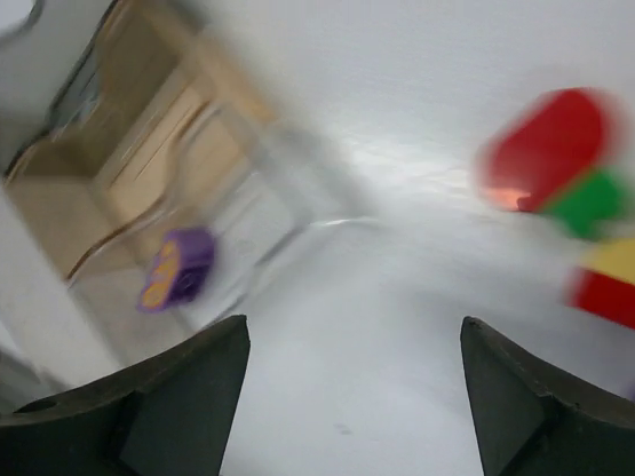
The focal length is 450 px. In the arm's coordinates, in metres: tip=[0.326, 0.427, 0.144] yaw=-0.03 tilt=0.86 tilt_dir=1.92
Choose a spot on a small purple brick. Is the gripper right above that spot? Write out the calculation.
Small purple brick: at (193, 245)
Spot straight below the gripper: (442, 287)
Error right in the image ≈ -0.154 m
Error up in the image ≈ 0.022 m
Image right, in the arm's axes = (cos(yaw), sin(yaw)) = (cos(-0.03), sin(-0.03)) = (1.000, -0.030)
Image up, in the arm's axes = (-sin(yaw), cos(yaw)) = (0.030, 1.000)
Move = error right × image right + error up × image up = -0.154 × (1.000, -0.030) + 0.022 × (0.030, 1.000) = (-0.153, 0.027) m
Target = tip + move = (0.326, 0.427) + (-0.153, 0.027) = (0.173, 0.454) m
Distance to move = √((-0.153)² + 0.027²) = 0.155 m
Lined up (within 0.02 m)? 0.155 ≥ 0.02, so no
